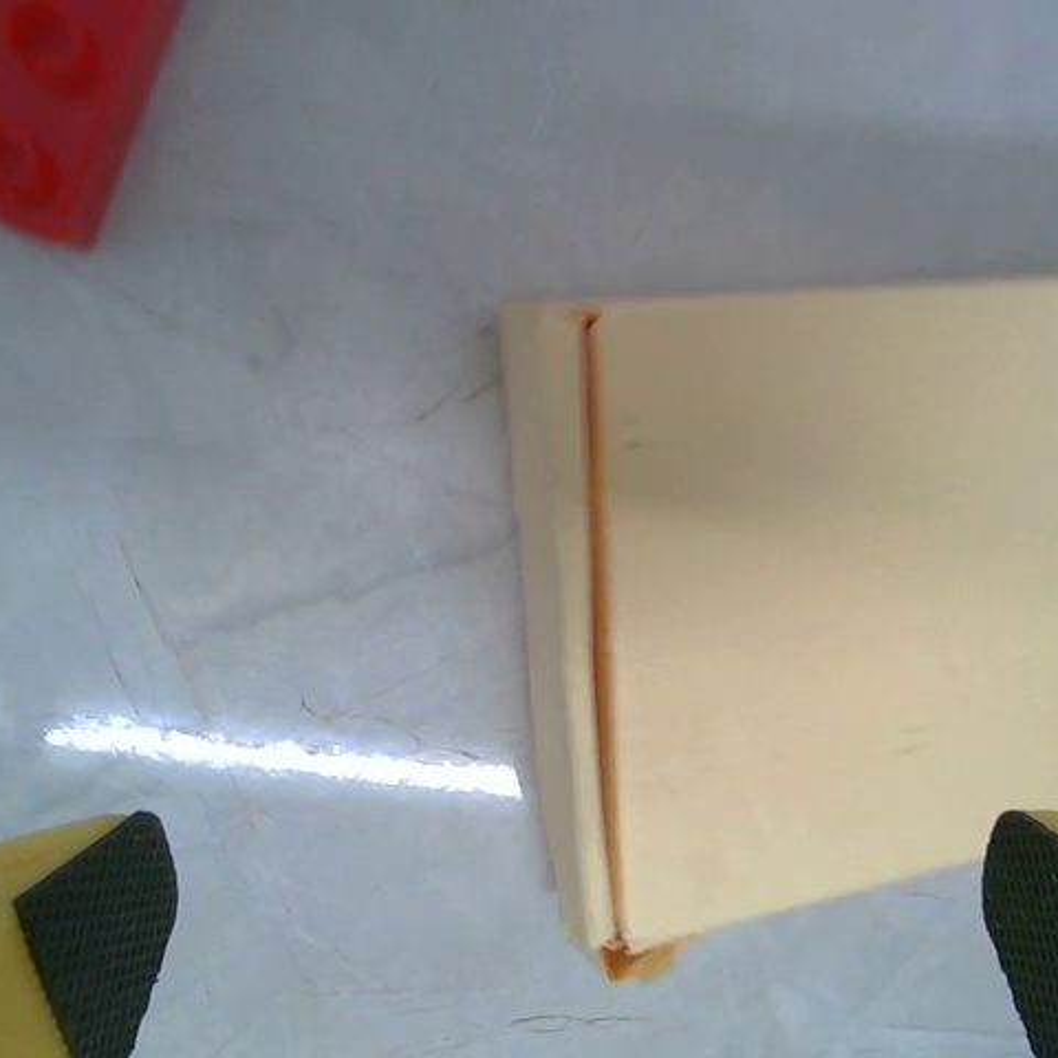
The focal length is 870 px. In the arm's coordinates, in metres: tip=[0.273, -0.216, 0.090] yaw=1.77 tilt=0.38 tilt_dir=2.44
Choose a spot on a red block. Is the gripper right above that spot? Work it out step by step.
Red block: pixel (12, 100)
Spot straight below the gripper: (453, 634)
Offset right in the image ~ -0.057 m
Offset up in the image ~ 0.086 m
Image right, in the arm's axes = (cos(yaw), sin(yaw)) = (cos(1.77), sin(1.77)) = (-0.198, 0.980)
Image up, in the arm's axes = (-sin(yaw), cos(yaw)) = (-0.980, -0.198)
Move = offset right * image right + offset up * image up = -0.057 * (-0.198, 0.980) + 0.086 * (-0.980, -0.198) = (-0.073, -0.073) m
Target = tip + move = (0.273, -0.216) + (-0.073, -0.073) = (0.200, -0.289) m
Distance to move = sqrt((-0.073)**2 + (-0.073)**2) = 0.103 m
Lined up (within 0.02 m)? 0.103 >= 0.02, so no
